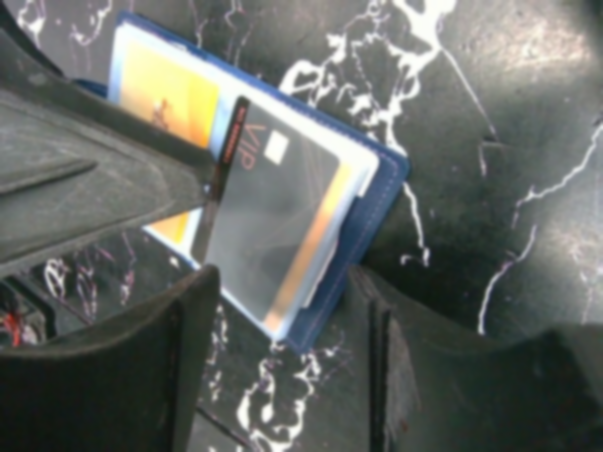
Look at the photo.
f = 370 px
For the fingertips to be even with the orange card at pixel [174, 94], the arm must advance 0.071 metres.
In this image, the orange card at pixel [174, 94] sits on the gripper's left.
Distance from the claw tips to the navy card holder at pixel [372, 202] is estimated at 0.045 metres.
